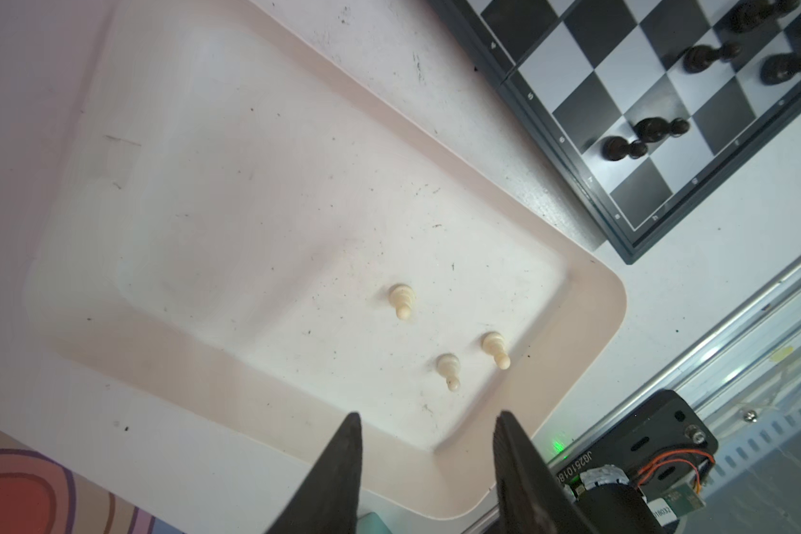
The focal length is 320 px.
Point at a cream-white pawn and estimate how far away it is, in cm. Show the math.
Position in the image: (492, 343)
Opposite edges: (485, 335), (510, 362)
Span in pixels = √((510 − 485)² + (362 − 335)²) = 37 px
Actual span ≈ 2.4 cm
Distance from the camera = focal length × actual span ÷ span in pixels = 320 × 2.4 ÷ 37 = 20.8 cm
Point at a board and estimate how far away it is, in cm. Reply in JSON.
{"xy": [578, 40], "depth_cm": 15.7}
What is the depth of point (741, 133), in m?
0.176
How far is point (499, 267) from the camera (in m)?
0.206
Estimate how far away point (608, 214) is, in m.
0.181
